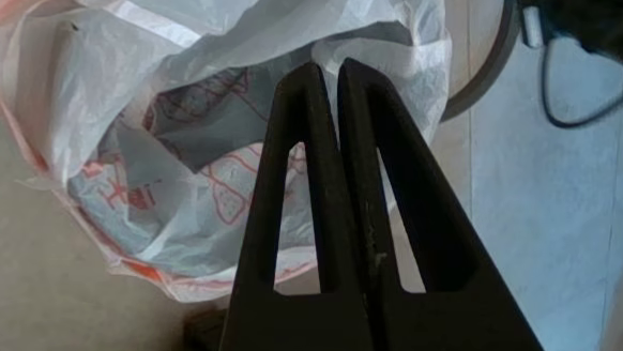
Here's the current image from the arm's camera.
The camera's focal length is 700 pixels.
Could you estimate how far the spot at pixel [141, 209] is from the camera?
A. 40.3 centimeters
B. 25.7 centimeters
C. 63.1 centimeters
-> A
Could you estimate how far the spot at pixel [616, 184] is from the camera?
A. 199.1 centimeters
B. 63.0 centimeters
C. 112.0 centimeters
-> C
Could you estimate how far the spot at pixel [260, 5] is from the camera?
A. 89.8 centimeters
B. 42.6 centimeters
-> B
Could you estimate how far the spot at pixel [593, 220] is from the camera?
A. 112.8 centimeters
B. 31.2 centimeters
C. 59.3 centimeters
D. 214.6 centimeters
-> A
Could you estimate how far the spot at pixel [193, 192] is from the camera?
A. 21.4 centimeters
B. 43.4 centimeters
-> B
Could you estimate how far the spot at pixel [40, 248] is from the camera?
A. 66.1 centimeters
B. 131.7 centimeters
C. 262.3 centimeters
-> A
